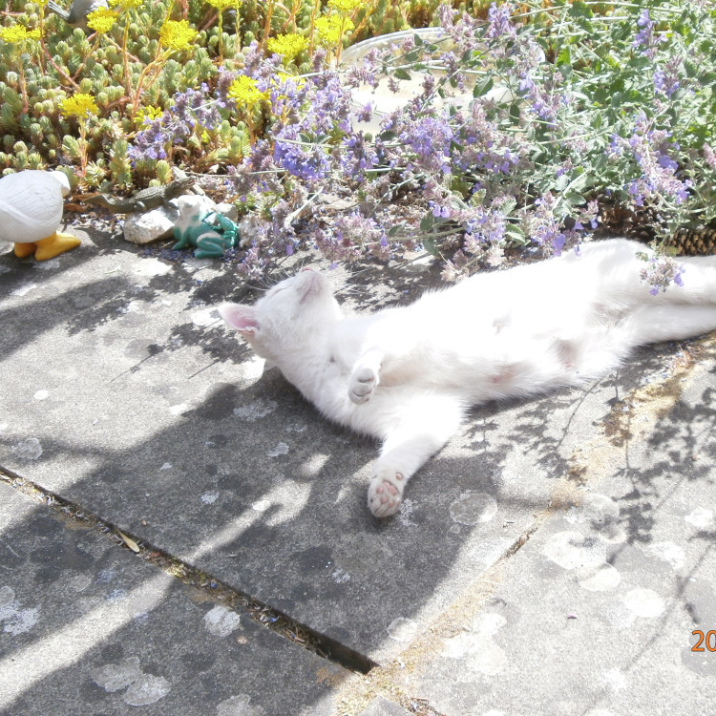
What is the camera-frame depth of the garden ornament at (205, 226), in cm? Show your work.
Edge pixels: (173, 228), (238, 228)
Physical span across the line of sight ≈ 8.8 cm
Span in the image = 238 − 173 = 65 px
Focal length ≈ 1270 px
Distance = focal length × physical span ÷ span in the image = 1270 × 8.8 ÷ 65 = 171.9 cm
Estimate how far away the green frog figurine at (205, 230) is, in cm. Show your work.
Edge pixels: (173, 228), (238, 228)
Physical span across the line of sight ≈ 8.9 cm
Span in the image = 238 − 173 = 65 px
Distance = focal length × physical span ÷ span in the image = 1270 × 8.9 ÷ 65 = 173.9 cm
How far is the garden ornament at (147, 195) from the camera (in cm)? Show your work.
Edge pixels: (88, 202), (195, 182)
Physical span across the line of sight ≈ 15.6 cm
Span in the image = √((195 − 88)² + (202 − 182)²) = 109 px
Distance = focal length × physical span ÷ span in the image = 1270 × 15.6 ÷ 109 = 181.8 cm
